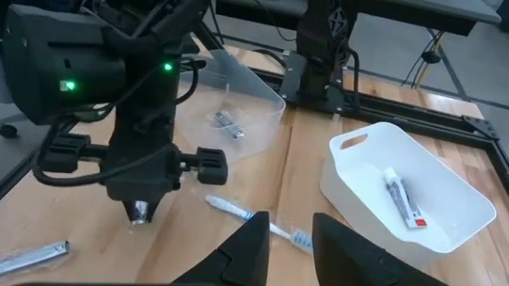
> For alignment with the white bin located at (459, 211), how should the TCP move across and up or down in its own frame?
Aligning the claw with the white bin located at (459, 211) in the gripper's frame takes 24.7 centimetres right and 13.8 centimetres down.
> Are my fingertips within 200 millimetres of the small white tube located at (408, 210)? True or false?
false
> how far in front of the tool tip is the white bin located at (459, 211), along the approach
26.7 centimetres forward.
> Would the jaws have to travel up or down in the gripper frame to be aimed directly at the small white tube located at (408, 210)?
In the gripper's own frame, the vertical direction toward the small white tube located at (408, 210) is down.
